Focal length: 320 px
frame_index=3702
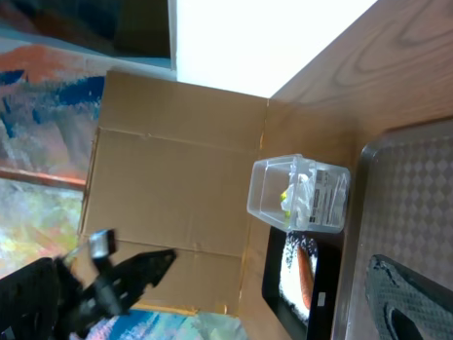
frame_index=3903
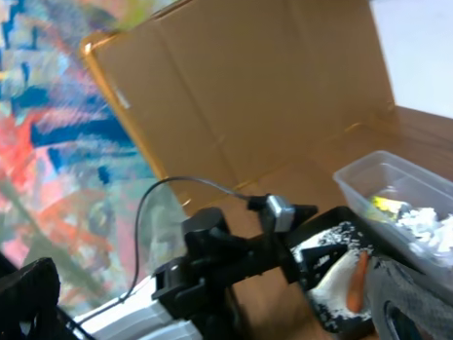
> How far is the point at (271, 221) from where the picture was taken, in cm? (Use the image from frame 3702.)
Depth: 64.5 centimetres.
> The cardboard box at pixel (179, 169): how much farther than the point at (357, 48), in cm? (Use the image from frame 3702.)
Just about 54.9 centimetres.
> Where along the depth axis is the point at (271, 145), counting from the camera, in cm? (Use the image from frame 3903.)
Its depth is about 107.5 centimetres.
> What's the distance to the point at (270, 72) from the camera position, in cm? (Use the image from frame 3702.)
It's about 95.2 centimetres away.
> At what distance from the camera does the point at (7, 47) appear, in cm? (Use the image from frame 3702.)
106.7 centimetres.
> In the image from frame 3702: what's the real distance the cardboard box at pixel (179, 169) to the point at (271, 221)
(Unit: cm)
They're about 57.3 centimetres apart.
